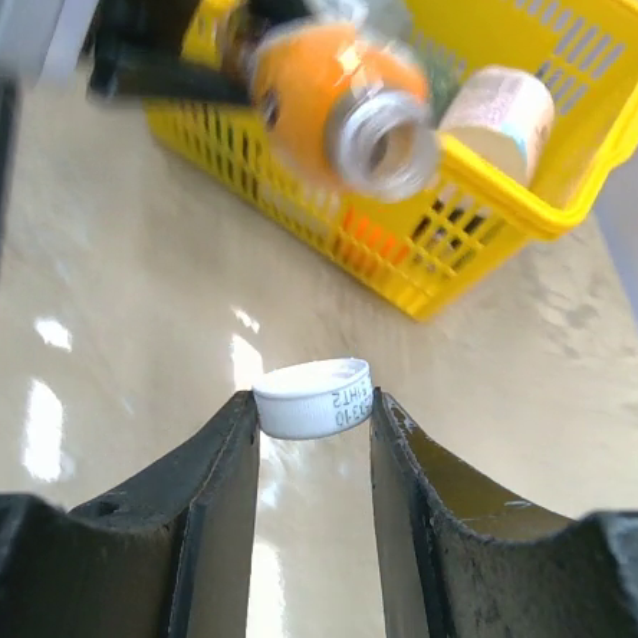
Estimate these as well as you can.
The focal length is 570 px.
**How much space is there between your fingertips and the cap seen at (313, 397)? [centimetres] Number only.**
2.3

